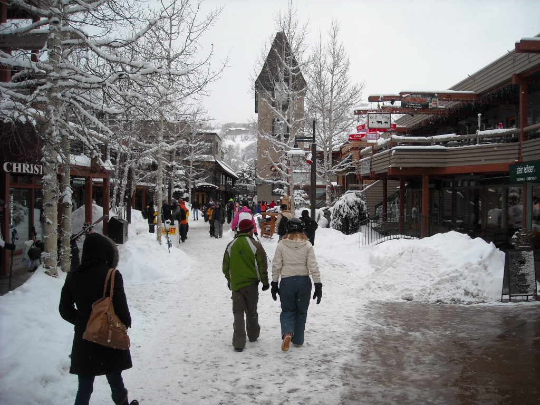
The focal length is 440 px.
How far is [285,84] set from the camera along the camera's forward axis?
88.2ft

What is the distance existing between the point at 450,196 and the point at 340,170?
24.5 feet

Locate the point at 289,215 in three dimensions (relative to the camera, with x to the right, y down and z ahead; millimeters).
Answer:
(603, 422, 13719)

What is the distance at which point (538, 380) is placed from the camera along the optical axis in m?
4.74

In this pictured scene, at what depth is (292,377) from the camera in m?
4.93

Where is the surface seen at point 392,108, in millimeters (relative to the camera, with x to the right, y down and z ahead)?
(5499, -4221, 19625)

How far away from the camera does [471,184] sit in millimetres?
19656

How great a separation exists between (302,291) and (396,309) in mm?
3097

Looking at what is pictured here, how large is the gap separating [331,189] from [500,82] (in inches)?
605

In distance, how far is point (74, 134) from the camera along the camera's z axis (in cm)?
795

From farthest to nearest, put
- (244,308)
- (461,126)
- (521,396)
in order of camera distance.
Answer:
1. (461,126)
2. (244,308)
3. (521,396)

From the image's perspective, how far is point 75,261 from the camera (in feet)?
30.9

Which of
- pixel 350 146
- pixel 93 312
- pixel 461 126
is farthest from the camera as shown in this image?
pixel 350 146

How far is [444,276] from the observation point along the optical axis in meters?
9.17

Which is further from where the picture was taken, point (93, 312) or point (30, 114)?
point (30, 114)

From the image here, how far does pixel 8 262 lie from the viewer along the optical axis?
10852mm

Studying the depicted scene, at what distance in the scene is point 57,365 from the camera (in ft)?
15.3

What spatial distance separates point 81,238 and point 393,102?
1396 centimetres

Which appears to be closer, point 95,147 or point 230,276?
point 230,276

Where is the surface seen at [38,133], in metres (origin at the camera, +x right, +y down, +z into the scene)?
(-3.98, -1.19, 7.54)

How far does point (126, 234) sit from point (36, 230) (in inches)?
105

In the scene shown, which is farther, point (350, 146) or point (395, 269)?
point (350, 146)

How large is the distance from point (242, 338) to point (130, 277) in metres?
5.57
